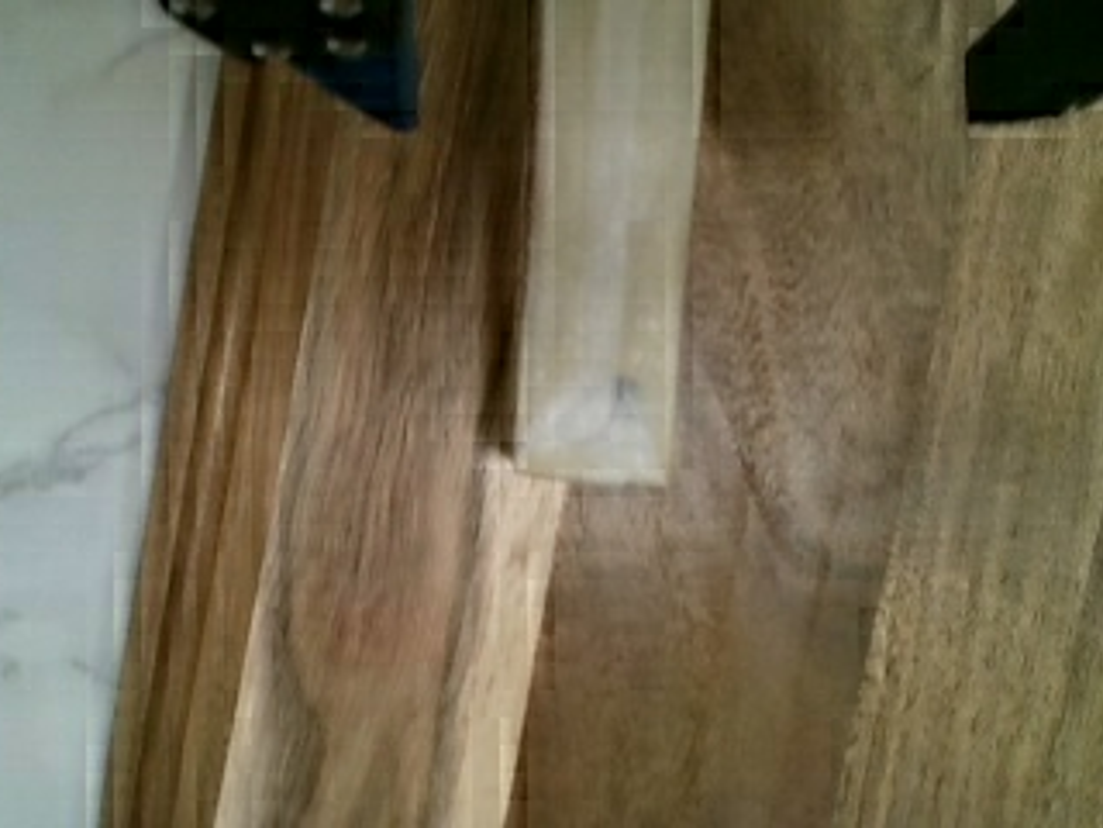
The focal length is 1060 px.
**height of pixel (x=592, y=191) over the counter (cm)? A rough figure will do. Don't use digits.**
four centimetres

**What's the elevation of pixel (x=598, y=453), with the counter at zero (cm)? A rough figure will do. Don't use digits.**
four centimetres

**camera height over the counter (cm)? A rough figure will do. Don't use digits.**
twenty-four centimetres

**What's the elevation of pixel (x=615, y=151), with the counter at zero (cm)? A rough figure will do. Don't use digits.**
five centimetres

